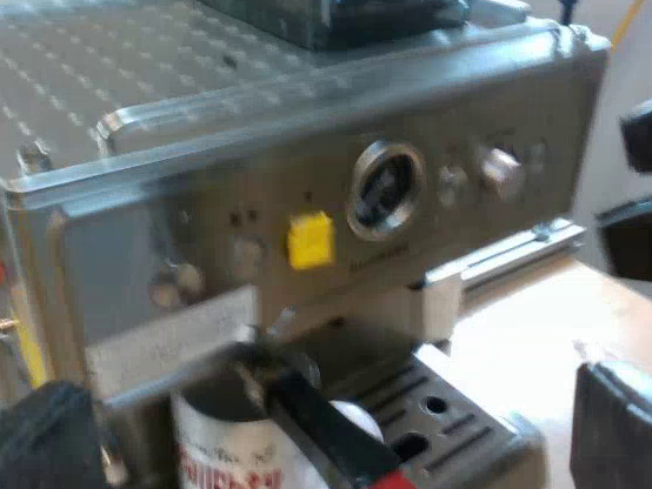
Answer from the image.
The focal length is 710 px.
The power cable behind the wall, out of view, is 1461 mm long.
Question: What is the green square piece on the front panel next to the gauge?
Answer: The square piece next to the gauge is yellow, not green, and it looks like a small block or button cover.

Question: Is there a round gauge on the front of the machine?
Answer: Yes, there is.

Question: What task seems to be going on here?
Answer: Making coffee

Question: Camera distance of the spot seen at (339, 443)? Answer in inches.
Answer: 11.7

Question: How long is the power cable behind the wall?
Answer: The power cable behind the wall is 1461 mm long.

